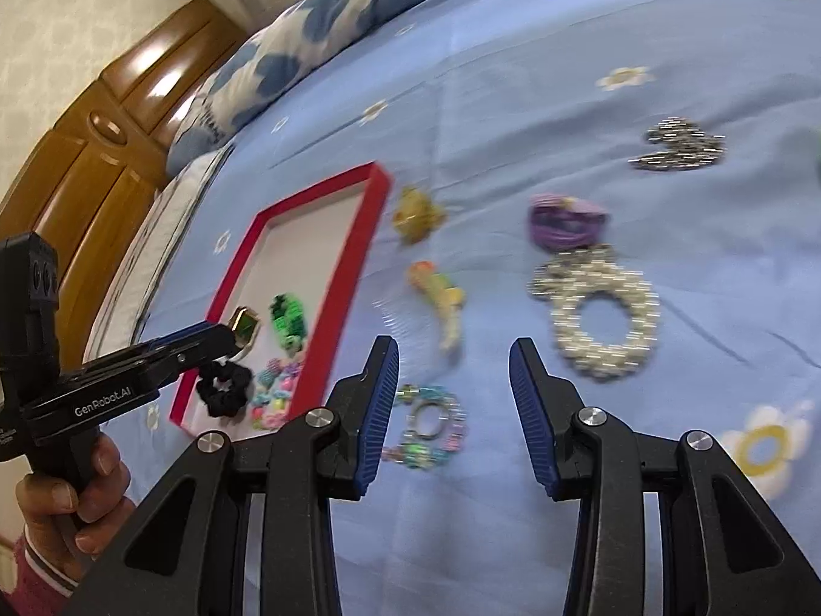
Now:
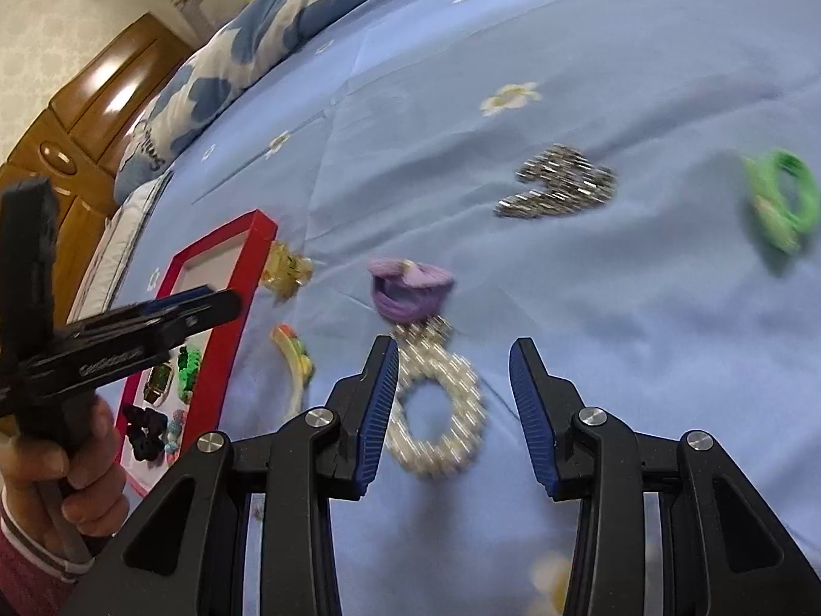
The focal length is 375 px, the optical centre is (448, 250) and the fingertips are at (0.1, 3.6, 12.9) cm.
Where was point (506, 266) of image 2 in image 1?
[651, 205]
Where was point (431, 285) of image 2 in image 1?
[593, 217]
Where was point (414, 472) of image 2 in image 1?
[594, 376]
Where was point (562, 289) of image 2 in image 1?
[701, 220]
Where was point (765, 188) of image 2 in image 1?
out of view
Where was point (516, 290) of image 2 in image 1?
[664, 222]
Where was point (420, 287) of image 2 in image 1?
[585, 217]
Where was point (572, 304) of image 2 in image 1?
[710, 232]
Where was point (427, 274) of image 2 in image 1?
[587, 207]
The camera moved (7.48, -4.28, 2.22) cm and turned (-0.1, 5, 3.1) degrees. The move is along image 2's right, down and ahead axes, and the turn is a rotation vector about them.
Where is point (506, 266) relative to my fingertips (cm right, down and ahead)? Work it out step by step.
Match in image 1: (651, 205)
Lens distortion: too large to triangulate
Depth by eye ≈ 19.2 cm
Right of the camera = (x - centre x) * depth / focal length = (506 - 448) * 19.2 / 375 = 3.0 cm
Down from the camera = (y - centre y) * depth / focal length = (266 - 250) * 19.2 / 375 = 0.8 cm
Offset = (right, down, depth) - fingertips = (3.0, 0.8, 19.2) - (0.1, 3.6, 12.9) = (2.9, -2.8, 6.3) cm
Between the fingers? no
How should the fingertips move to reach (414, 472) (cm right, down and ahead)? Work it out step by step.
Match in image 1: (594, 376)
Lens distortion: too large to triangulate
Depth by eye ≈ 14.9 cm
Right of the camera ≈ -1.6 cm
Down from the camera ≈ 10.1 cm
Offset = (right, down, depth) - fingertips = (-1.6, 10.1, 14.9) - (0.1, 3.6, 12.9) = (-1.7, 6.5, 2.0) cm
Between the fingers? no
